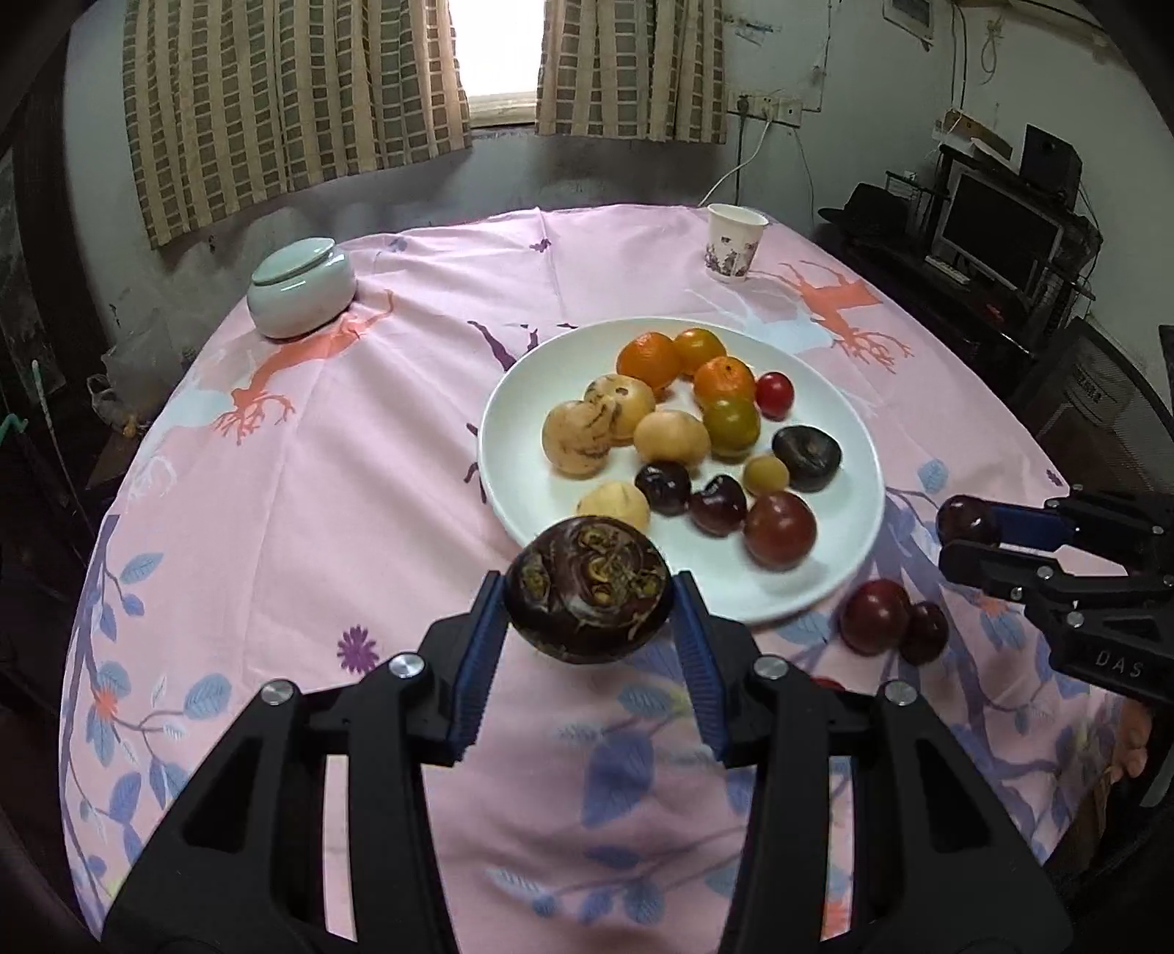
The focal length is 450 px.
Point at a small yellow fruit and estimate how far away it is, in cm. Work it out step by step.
Pixel: (617, 498)
Edge pixels: (586, 495), (649, 510)
Apparent size = sqrt((649 - 586)^2 + (510 - 495)^2) = 65 px
Physical size: about 3.3 cm
Depth = focal length * physical size / apparent size = 450 * 3.3 / 65 = 22.8 cm
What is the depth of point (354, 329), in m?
0.407
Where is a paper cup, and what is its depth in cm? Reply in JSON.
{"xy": [735, 227], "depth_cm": 42.9}
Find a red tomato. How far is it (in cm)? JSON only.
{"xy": [772, 392], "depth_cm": 30.1}
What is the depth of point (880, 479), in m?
0.239
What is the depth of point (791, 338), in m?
0.397
